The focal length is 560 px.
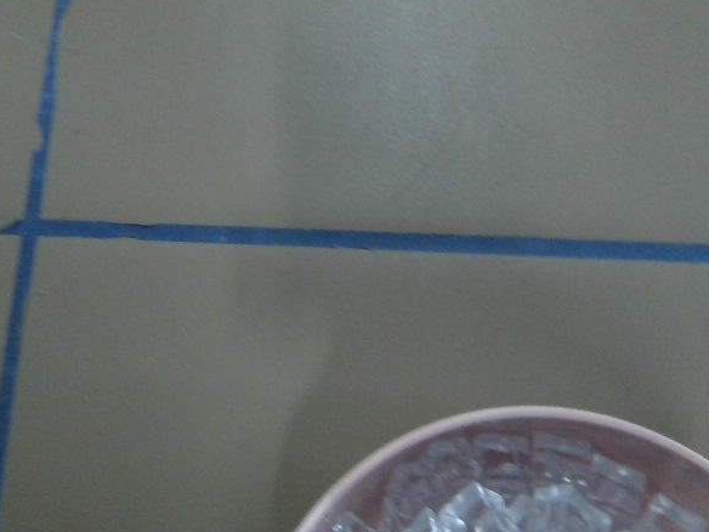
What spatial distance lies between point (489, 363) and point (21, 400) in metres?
0.255

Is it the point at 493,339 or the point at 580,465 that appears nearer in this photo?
the point at 580,465

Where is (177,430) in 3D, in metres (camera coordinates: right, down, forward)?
(-0.094, 0.088, 0.297)

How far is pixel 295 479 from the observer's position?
0.951 ft

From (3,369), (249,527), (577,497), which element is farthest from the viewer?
(3,369)

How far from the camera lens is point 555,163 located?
0.309 m

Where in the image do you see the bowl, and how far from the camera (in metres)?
[535,413], 0.194 metres

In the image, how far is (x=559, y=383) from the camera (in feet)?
0.950

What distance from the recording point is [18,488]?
29.7 centimetres

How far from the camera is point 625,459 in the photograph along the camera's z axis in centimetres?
22.4

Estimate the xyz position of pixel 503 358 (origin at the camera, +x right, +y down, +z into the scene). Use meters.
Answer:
(0.077, 0.048, 0.293)

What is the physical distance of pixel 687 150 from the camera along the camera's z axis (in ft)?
1.002

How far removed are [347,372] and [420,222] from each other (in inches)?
3.54

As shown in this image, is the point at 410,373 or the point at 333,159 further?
the point at 333,159

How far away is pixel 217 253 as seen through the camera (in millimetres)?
312

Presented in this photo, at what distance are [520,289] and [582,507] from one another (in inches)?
4.40

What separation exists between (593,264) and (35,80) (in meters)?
0.338

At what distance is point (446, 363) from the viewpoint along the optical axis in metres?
0.295
